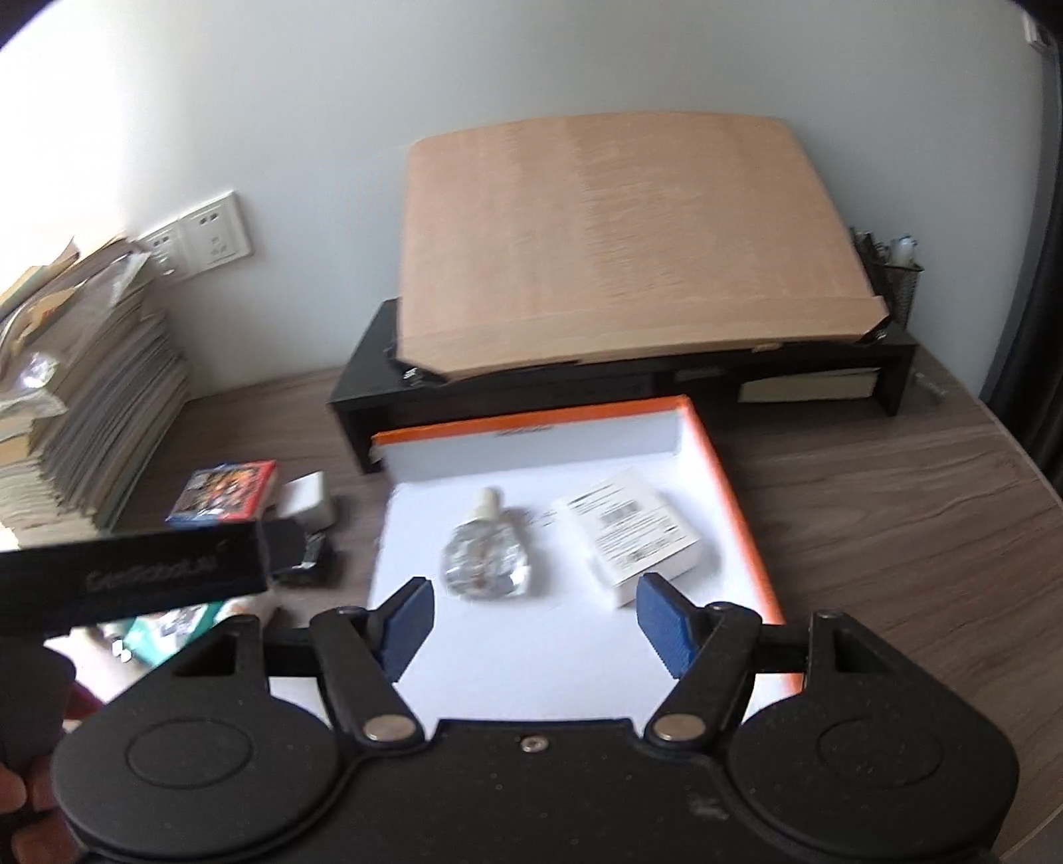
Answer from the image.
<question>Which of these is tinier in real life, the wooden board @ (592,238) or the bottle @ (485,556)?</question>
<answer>the bottle</answer>
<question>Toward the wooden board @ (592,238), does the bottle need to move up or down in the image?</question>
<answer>up</answer>
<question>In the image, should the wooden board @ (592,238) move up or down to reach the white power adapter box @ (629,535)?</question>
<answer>down</answer>
